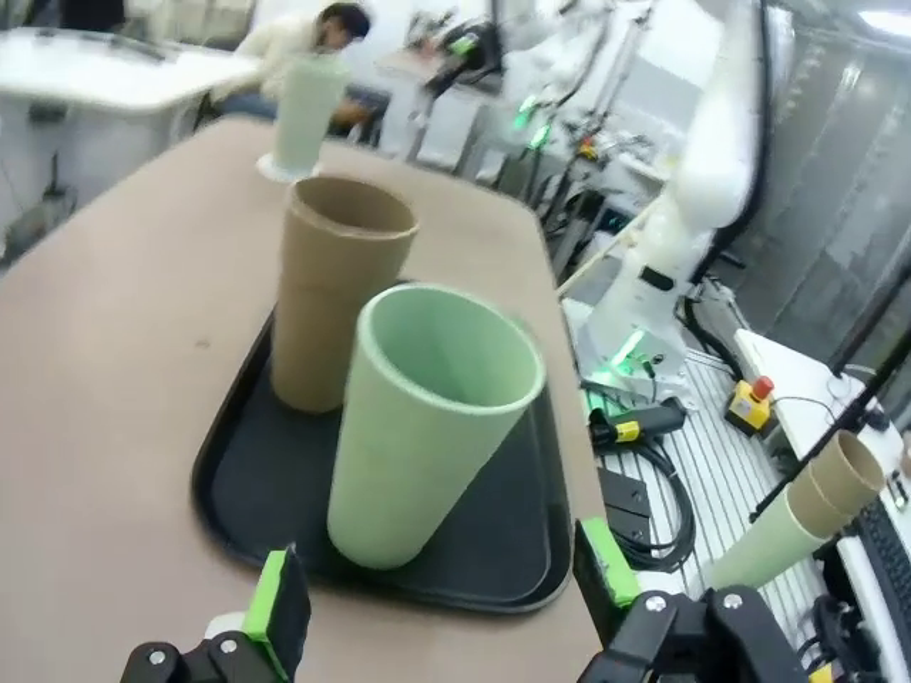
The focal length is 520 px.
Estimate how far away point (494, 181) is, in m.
2.322
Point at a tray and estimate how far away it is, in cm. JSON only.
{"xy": [498, 555], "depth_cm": 33.4}
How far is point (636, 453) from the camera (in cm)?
70.4
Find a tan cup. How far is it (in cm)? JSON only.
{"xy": [330, 290], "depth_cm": 30.2}
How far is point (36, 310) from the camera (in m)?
0.350
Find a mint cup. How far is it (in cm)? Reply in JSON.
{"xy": [447, 373], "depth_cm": 28.4}
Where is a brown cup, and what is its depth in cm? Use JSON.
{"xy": [846, 470], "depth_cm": 39.0}
